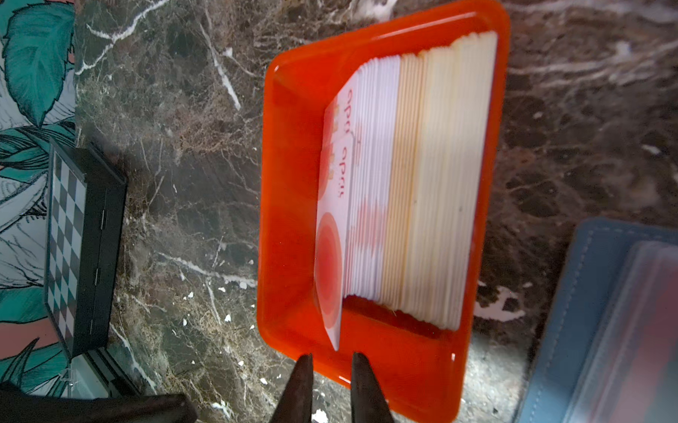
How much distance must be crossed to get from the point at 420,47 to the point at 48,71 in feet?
1.823

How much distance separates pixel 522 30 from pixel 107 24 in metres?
0.419

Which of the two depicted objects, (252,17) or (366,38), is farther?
(252,17)

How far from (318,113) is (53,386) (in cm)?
69.6

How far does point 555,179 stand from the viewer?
0.103 m

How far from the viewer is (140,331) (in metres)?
0.288

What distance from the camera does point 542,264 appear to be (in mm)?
105

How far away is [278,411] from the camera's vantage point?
0.062m

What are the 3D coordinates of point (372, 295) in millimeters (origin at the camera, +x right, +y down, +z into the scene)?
(13, 31, 97)

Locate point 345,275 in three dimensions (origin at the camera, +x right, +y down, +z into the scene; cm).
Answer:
(0.2, 2.5, 10.3)

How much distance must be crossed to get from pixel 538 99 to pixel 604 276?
6.6cm

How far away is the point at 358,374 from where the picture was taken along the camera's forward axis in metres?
0.076

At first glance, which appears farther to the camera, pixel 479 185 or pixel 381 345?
pixel 381 345

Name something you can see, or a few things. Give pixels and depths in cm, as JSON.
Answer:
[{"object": "orange tray", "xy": [284, 208], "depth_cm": 13.1}, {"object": "marble", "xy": [190, 223], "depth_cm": 22.8}, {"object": "card holder", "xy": [580, 321], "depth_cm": 9.4}]

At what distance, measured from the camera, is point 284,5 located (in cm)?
16.6

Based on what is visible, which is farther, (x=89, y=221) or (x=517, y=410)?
(x=89, y=221)

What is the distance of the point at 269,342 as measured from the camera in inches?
4.92

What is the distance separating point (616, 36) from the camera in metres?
0.095
